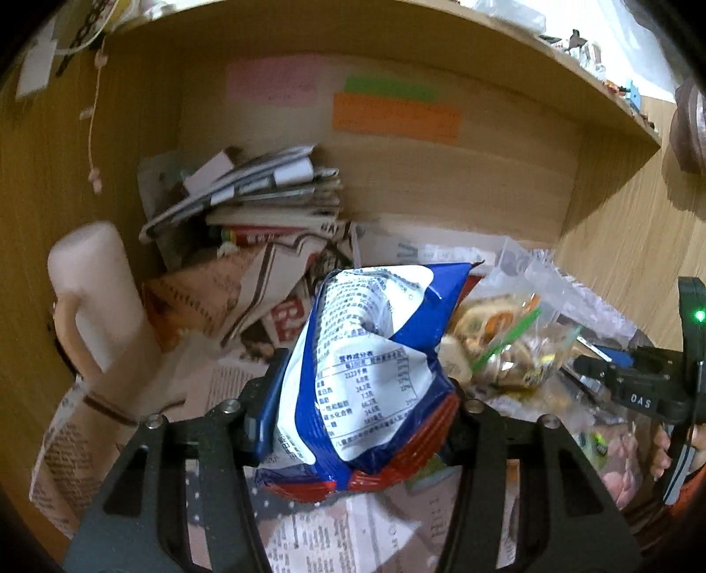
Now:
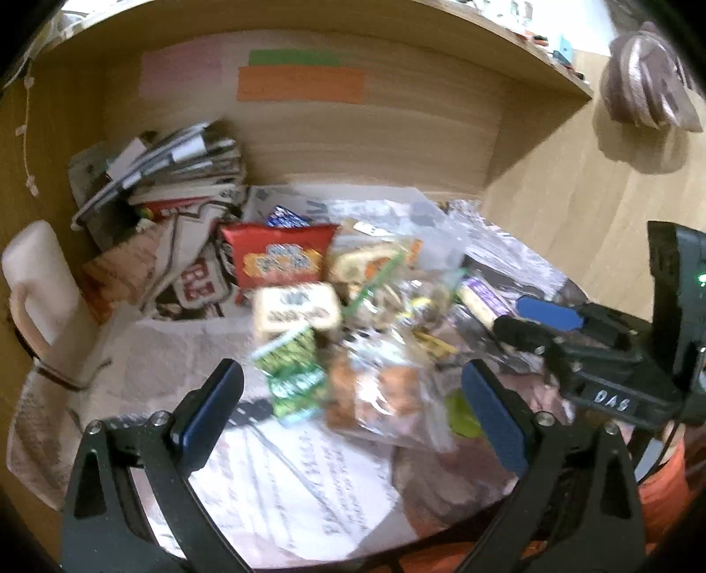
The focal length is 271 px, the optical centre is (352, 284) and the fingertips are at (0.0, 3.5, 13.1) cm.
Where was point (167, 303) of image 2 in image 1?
[257, 341]
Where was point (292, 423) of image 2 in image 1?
[423, 486]
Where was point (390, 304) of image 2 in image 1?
[518, 361]
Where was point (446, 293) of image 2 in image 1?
[564, 350]
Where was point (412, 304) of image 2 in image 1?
[540, 361]
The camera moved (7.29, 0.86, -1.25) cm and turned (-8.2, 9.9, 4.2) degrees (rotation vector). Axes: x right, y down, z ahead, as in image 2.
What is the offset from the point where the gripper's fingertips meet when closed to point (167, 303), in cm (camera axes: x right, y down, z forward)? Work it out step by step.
Match in image 1: (257, 341)
Lens distortion: too large to triangulate
Depth ≈ 24.9 cm
Right of the camera ≈ -20.7 cm
Down from the camera ≈ 2.0 cm
Offset = (right, down, depth) - fingertips = (-20.7, 2.0, 24.9) - (0.0, 3.5, 13.1) = (-20.7, -1.5, 11.8) cm
Between the fingers? no
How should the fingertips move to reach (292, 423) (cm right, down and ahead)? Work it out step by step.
Match in image 1: (423, 486)
Lens distortion: too large to triangulate
Depth ≈ 17.7 cm
Right of the camera ≈ -4.4 cm
Down from the camera ≈ 10.3 cm
Offset = (right, down, depth) - fingertips = (-4.4, 10.3, 17.7) - (0.0, 3.5, 13.1) = (-4.4, 6.8, 4.6) cm
Between the fingers? no
